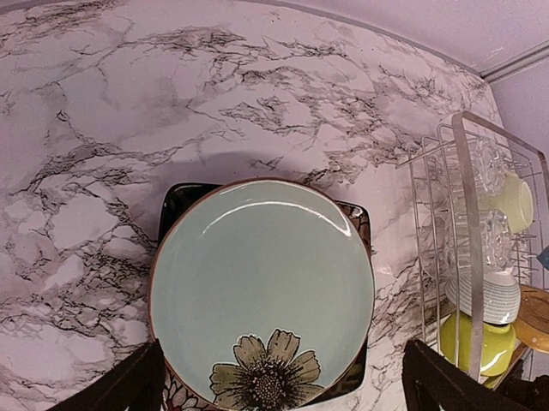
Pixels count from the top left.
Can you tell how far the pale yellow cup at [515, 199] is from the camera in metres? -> approx. 0.256 metres
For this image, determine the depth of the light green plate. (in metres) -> approx. 0.228 metres
